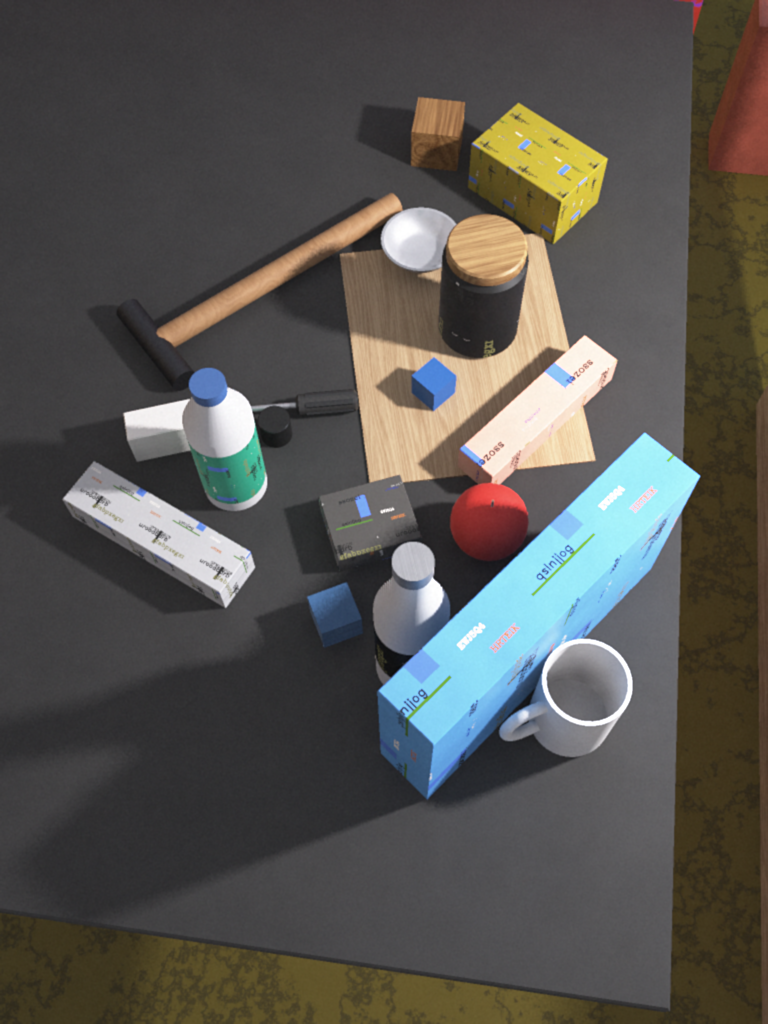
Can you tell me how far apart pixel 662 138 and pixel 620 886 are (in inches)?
32.21

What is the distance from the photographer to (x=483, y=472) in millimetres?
1028

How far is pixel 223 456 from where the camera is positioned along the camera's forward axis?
953mm

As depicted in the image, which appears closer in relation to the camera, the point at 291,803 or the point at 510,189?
the point at 291,803

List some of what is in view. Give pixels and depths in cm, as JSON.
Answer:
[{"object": "box", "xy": [530, 615], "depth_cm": 80.3}]

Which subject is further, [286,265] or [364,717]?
[286,265]

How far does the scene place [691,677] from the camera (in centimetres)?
190.1

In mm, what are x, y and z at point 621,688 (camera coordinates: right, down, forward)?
(192, 143, 892)

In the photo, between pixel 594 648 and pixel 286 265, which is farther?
pixel 286 265

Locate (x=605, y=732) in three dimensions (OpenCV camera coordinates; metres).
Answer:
(0.179, 0.178, 0.892)

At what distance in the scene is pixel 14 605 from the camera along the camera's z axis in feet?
3.311

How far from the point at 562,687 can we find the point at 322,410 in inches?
13.87

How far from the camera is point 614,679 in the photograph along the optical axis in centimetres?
90.6

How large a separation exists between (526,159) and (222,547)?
520mm

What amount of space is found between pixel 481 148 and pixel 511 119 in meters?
0.053

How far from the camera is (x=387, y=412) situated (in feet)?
3.583

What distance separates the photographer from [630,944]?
2.878 feet

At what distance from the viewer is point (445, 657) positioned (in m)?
0.789
